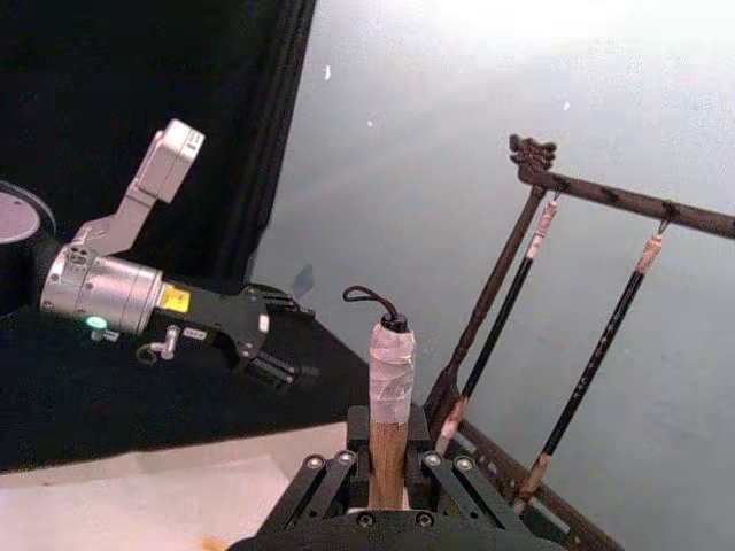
Prompt: How far away does the point at (145, 136) sit from the point where this was shot? Reply in plain English.
Response: The depth is 867 millimeters.

Prompt: So how far away from us is the point at (629, 253) in this picture? Reply in plain English.
Response: The camera is 478 millimeters from the point at (629, 253).

Prompt: whats closer to the camera the point at (489, 341) or the point at (668, 100)
Reply in plain English.
Response: It looks like the point at (489, 341) is nearer.

